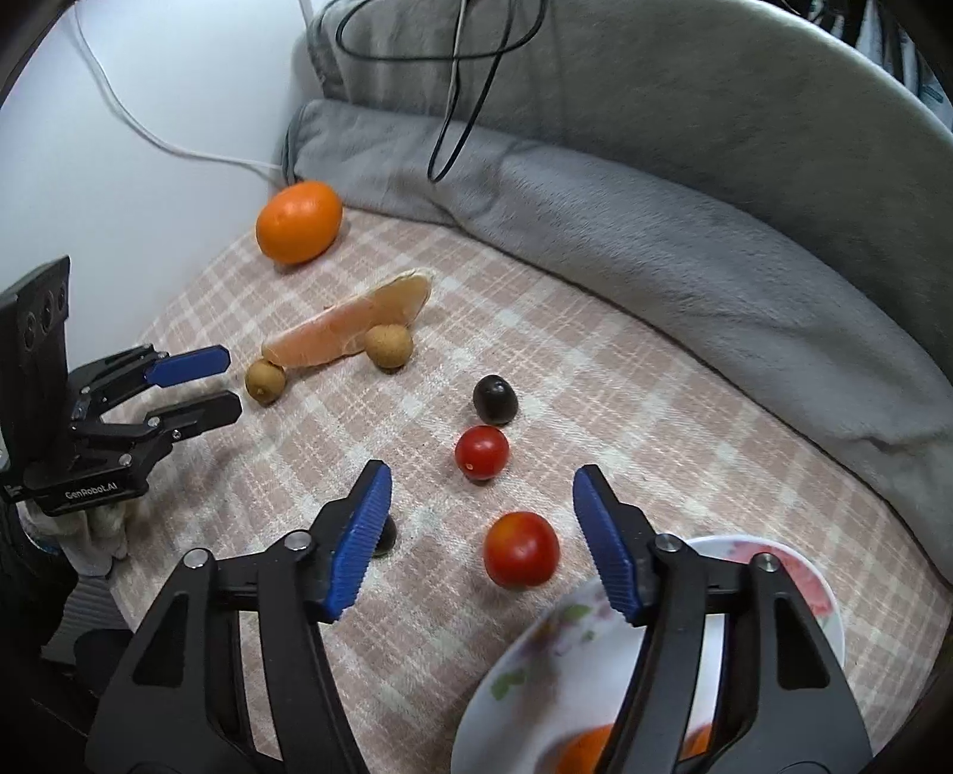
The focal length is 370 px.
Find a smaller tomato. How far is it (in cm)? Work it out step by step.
Position in the image: (481, 452)
Opposite edges: (481, 425), (481, 480)
Span in pixels = 480 - 425 = 55 px
Real span ~ 2.4 cm
Depth = focal length * real span / span in pixels = 370 * 2.4 / 55 = 16.1 cm
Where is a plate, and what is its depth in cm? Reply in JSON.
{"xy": [560, 681], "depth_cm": 10.2}
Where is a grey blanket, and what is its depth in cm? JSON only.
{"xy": [766, 312], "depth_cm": 14.7}
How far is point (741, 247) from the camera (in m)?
0.148
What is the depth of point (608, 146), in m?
0.187
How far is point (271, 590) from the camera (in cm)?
5.5
